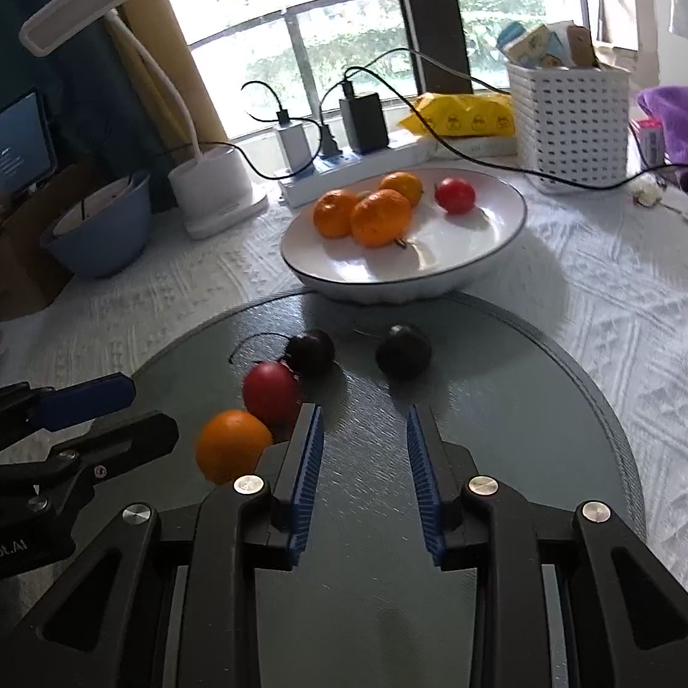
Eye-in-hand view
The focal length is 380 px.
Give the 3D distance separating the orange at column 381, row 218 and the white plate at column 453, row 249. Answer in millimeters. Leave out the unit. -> 54
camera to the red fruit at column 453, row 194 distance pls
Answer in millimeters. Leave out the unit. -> 280
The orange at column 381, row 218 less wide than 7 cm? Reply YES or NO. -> YES
